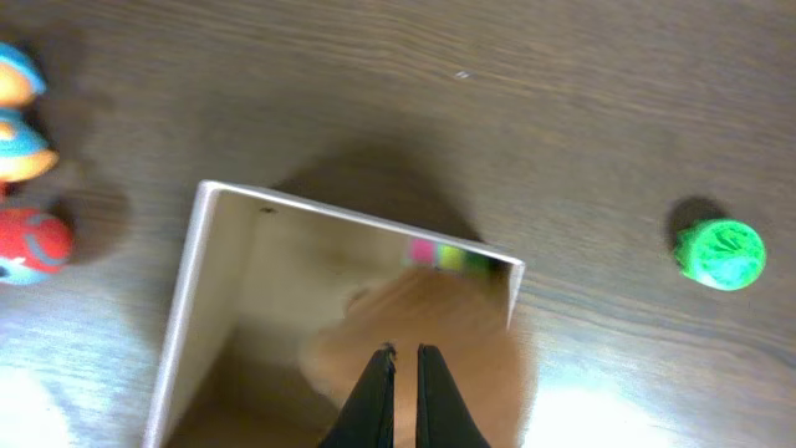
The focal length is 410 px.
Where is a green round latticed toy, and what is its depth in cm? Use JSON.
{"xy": [719, 253], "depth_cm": 30.0}
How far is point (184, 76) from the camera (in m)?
0.33
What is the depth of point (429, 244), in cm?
32.8
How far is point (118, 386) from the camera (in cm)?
34.3
